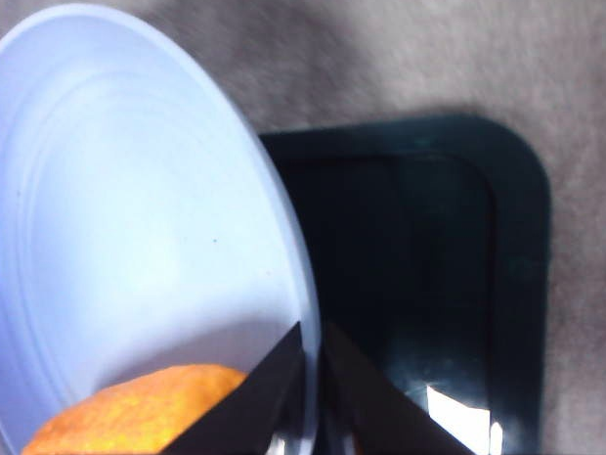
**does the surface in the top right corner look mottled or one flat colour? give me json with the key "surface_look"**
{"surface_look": "mottled"}

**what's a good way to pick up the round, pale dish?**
grip it by the rim

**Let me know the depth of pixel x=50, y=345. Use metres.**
about 0.214 meters

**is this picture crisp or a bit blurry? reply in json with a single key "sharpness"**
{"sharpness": "a bit blurry"}

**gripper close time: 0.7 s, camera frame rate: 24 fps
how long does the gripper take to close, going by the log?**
the gripper close time is 0.7 s.

